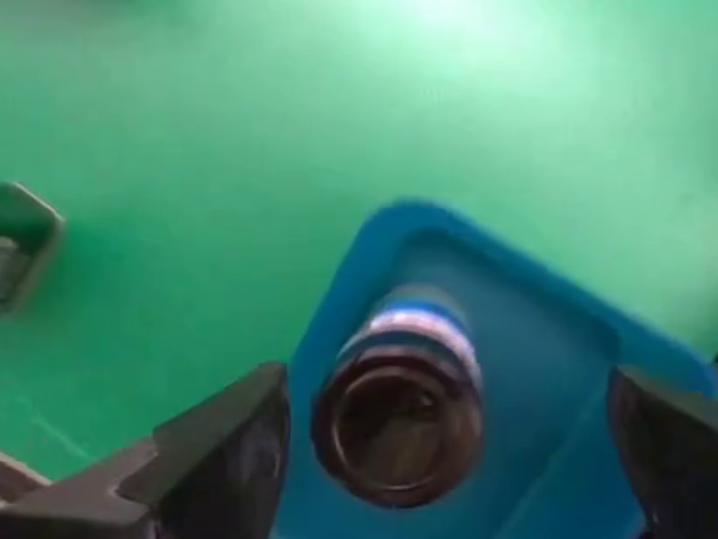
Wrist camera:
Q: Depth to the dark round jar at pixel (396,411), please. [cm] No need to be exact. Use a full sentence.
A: Along the camera's viewing axis, the dark round jar at pixel (396,411) is 14 cm out.
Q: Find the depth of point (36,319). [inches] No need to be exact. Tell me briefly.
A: Point (36,319) sits 11 in from the camera.
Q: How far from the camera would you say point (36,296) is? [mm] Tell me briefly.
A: The distance from the camera to point (36,296) is 278 mm.
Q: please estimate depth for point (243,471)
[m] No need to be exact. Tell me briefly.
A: Point (243,471) appears at a camera distance of 0.08 m.
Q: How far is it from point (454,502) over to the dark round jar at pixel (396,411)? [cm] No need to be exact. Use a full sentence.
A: In the real scene, point (454,502) and the dark round jar at pixel (396,411) are separated by 14 cm, point to point.
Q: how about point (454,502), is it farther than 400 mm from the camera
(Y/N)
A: N
